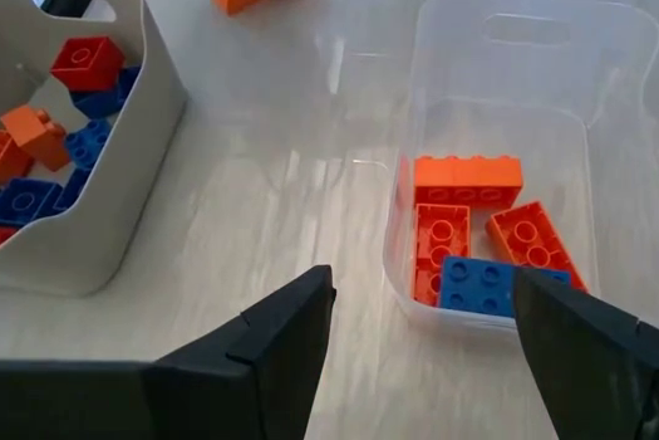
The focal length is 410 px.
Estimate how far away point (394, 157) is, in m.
0.293
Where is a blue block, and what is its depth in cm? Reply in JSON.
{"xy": [84, 142], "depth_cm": 27.4}
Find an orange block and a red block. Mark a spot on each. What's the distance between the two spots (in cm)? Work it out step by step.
Orange block: pixel (37, 133), depth ≈ 26.6 cm
Red block: pixel (89, 60), depth ≈ 27.4 cm
Difference across the image ≈ 5.9 cm
Depth difference = 27.4 − 26.6 = 0.8 cm
Distance = √(difference across the image² + depth difference²) = √(5.9² + 0.8²) = 6.0 cm
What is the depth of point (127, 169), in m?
0.253
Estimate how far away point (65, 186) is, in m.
0.256
